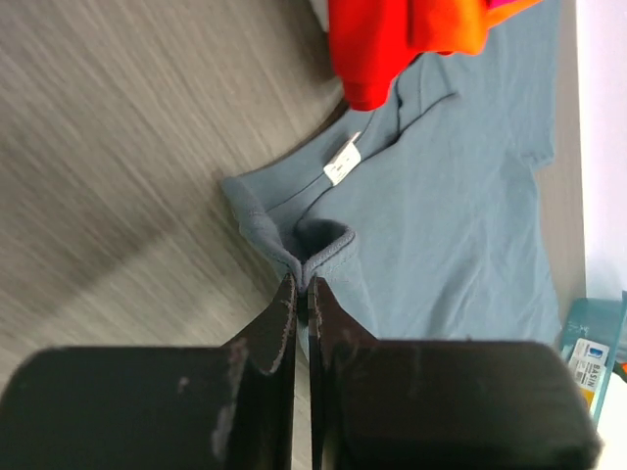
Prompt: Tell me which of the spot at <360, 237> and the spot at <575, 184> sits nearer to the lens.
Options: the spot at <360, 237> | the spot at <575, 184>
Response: the spot at <360, 237>

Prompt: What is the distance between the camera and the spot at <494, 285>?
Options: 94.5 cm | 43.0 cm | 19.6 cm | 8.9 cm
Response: 43.0 cm

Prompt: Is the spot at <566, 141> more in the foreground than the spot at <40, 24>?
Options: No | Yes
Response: No

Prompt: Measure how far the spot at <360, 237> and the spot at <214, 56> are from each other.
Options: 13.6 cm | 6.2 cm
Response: 13.6 cm

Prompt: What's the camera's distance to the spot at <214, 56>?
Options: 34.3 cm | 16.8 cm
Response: 16.8 cm

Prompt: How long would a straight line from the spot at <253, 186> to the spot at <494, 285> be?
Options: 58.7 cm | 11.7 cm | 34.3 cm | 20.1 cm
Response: 34.3 cm

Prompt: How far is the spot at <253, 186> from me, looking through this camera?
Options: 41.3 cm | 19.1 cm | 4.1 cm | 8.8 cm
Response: 19.1 cm

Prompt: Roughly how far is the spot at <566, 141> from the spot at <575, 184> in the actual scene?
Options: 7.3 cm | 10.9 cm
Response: 10.9 cm

